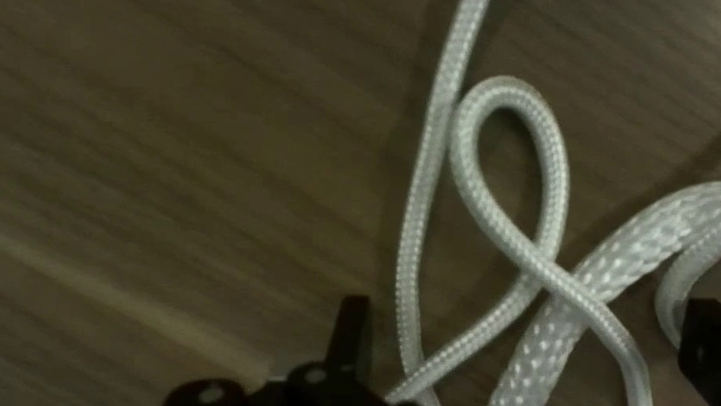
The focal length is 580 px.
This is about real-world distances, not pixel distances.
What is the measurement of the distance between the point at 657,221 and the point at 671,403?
62 millimetres

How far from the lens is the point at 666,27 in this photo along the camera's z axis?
0.438 feet

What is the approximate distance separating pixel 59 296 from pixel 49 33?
0.223 ft

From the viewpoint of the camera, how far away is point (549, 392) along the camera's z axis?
0.504 feet

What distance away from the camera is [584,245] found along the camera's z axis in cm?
15.0

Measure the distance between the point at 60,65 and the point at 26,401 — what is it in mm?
98

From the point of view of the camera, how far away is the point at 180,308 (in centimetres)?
16.4

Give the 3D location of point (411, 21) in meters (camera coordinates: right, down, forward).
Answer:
(0.012, -0.042, 0.138)

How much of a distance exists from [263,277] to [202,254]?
0.055 feet

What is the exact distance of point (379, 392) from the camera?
0.546ft

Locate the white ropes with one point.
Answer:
(550, 273)

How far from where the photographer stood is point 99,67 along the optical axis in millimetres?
147

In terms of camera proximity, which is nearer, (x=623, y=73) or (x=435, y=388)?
(x=623, y=73)

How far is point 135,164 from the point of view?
153 mm

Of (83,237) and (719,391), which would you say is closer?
(719,391)

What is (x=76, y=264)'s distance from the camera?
16.2cm

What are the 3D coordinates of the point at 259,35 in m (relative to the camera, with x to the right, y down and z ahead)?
(-0.023, -0.039, 0.142)
